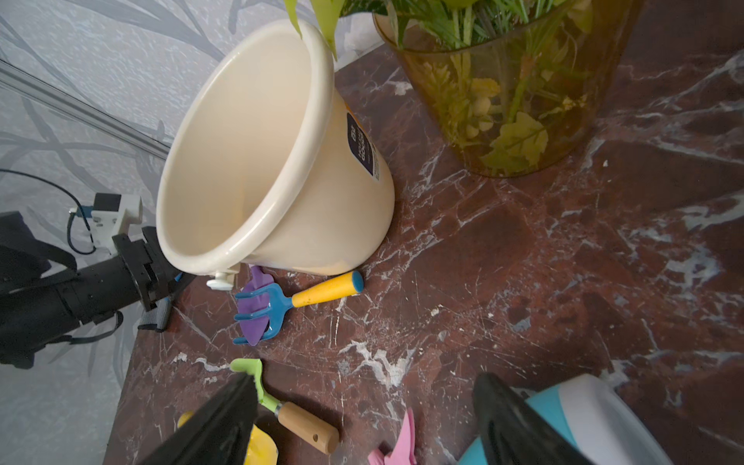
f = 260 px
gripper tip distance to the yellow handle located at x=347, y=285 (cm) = 21.7
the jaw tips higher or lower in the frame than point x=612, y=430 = higher
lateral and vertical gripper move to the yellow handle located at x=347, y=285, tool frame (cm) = 2.1 to the left, 10.1 down
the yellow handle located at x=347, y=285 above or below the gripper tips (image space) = above
